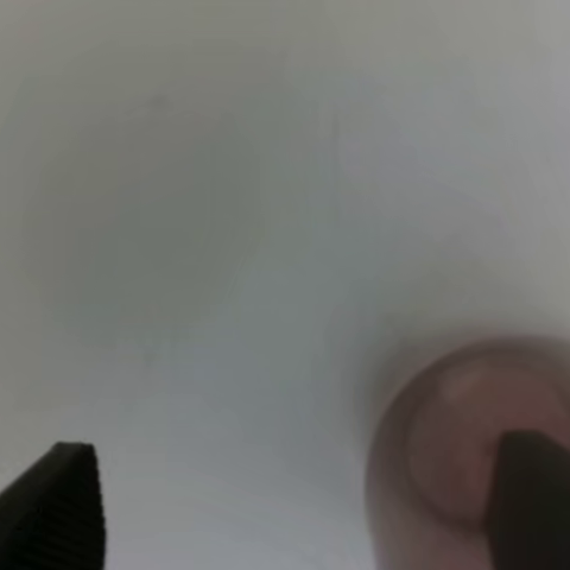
In this picture, the cup at pixel [448, 439] is left of the gripper or right?
Answer:
right
